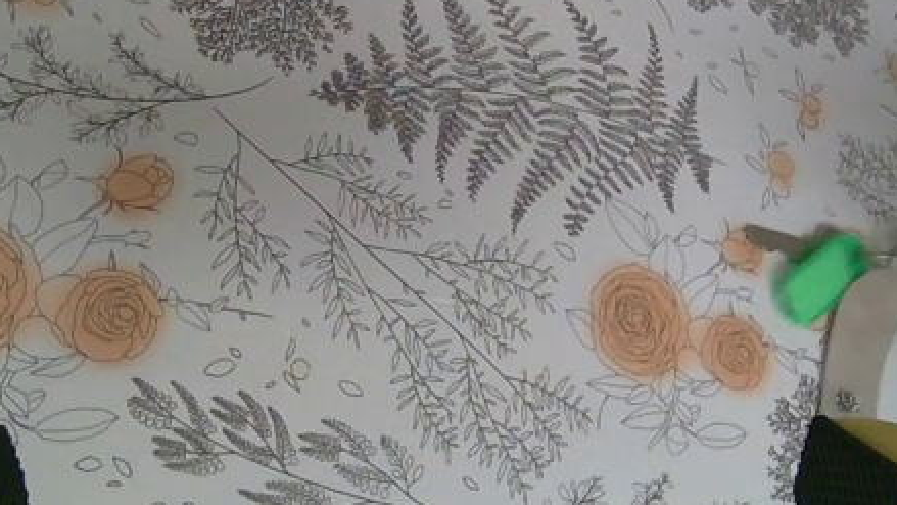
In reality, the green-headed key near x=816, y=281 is 2 cm wide.
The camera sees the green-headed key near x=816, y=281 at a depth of 30 cm.
